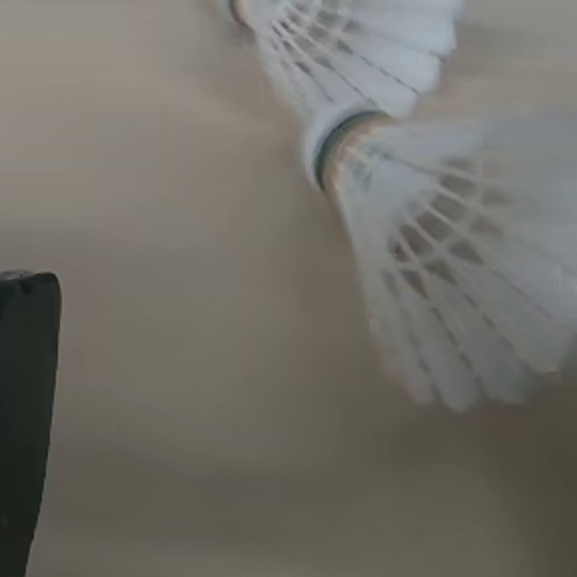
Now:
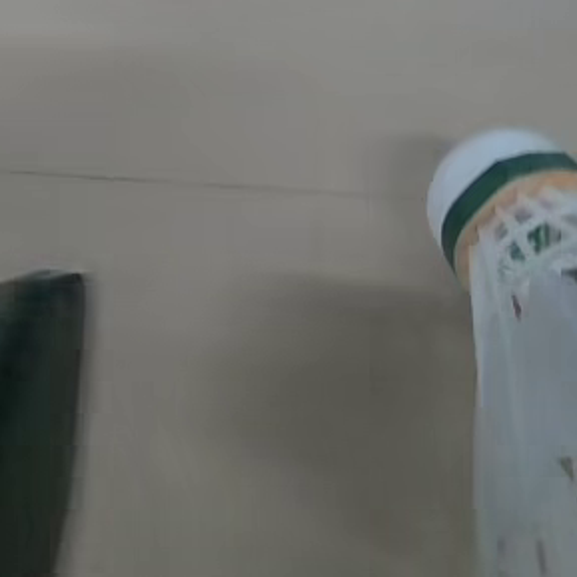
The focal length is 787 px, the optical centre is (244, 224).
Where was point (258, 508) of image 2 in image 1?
[130, 88]
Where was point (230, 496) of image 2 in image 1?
[116, 85]
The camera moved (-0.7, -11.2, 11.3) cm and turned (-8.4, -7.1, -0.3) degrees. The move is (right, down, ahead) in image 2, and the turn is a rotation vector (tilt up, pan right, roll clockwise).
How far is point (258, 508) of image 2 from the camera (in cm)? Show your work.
Same point in image 1: (130, 88)
Lens distortion: small
With the camera's turn undone = (130, 88) rotated by (8.4, 7.1, 0.3) degrees = (227, -33)
Disparity in y = -33 − 508 = -541 px
Pixels from centre = -33 − 224 = -257 px
Depth = (focal length × move down − pixels from centre × move ahead) / disparity = (787 × (-11.2) − (-257) × 11.3) / (-541) = (-8814.4 − (-2904.1)) / (-541) = -5910.3 / (-541) = 10.9 cm
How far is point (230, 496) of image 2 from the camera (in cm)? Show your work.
Same point in image 1: (116, 85)
Lens distortion: small
With the camera's turn undone = (116, 85) rotated by (8.4, 7.1, 0.3) degrees = (213, -36)
Disparity in y = -36 − 496 = -532 px
Pixels from centre = -36 − 224 = -260 px
Depth = (focal length × move down − pixels from centre × move ahead) / disparity = (787 × (-11.2) − (-260) × 11.3) / (-532) = (-8814.4 − (-2938)) / (-532) = -5876.4 / (-532) = 11.0 cm
